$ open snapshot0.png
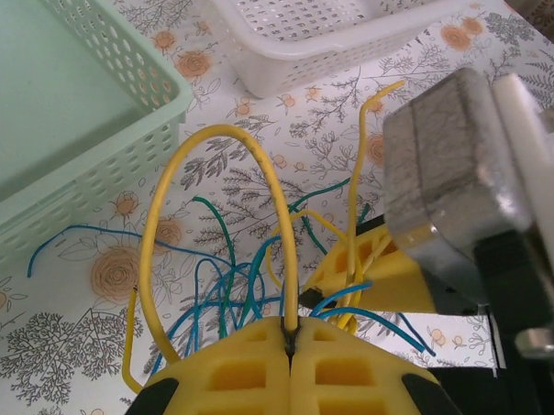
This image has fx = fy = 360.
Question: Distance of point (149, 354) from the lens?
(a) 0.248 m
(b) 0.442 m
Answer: a

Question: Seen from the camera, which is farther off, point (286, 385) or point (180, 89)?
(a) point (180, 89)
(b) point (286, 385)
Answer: a

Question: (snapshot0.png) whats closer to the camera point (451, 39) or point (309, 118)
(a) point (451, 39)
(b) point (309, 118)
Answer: b

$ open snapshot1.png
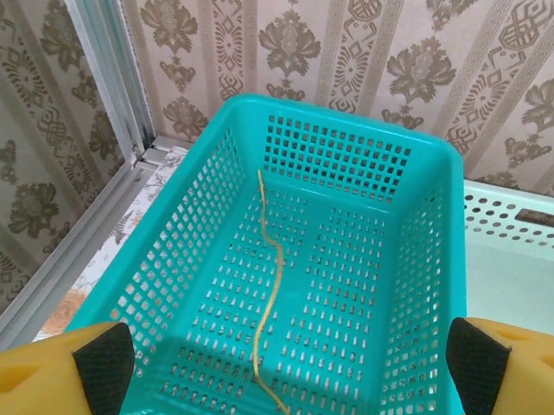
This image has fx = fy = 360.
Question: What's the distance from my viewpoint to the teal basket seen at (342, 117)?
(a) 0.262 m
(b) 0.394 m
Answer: b

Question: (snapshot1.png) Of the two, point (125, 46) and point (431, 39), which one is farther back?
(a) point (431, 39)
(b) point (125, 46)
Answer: b

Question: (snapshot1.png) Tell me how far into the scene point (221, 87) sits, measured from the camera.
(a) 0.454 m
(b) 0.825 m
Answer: a

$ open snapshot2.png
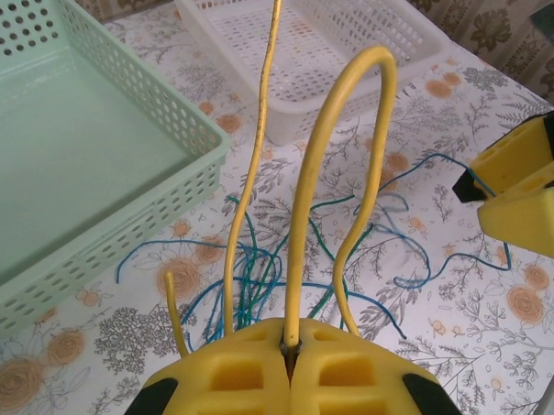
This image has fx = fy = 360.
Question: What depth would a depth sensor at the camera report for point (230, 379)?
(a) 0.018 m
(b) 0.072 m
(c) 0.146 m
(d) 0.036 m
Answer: b

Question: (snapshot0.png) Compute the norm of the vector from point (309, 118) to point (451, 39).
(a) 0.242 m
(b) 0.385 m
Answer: a

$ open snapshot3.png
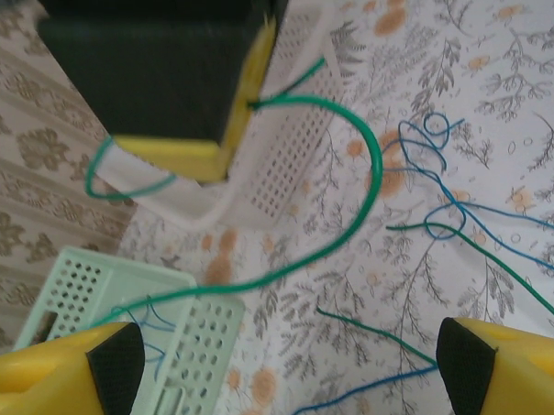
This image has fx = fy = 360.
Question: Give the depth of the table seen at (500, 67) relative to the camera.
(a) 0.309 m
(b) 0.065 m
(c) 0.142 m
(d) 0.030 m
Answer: a

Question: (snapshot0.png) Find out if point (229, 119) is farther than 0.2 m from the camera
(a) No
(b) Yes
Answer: b

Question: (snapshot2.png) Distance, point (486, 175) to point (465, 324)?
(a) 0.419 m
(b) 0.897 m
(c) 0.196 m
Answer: c

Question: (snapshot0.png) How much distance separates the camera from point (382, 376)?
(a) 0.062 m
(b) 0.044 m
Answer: a

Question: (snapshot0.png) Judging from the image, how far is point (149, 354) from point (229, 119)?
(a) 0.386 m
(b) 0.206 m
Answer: b

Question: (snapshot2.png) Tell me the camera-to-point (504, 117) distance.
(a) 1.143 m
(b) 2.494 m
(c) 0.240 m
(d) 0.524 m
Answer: d

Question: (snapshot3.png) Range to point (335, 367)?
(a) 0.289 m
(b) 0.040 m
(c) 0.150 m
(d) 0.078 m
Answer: a

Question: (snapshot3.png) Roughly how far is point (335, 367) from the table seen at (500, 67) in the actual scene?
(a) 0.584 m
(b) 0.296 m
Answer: b

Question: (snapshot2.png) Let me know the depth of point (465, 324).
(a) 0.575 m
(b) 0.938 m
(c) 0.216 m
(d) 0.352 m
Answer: d

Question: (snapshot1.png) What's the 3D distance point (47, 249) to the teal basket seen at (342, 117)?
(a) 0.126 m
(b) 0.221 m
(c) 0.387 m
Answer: c

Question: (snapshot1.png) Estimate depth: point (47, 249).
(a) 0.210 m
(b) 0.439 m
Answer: b

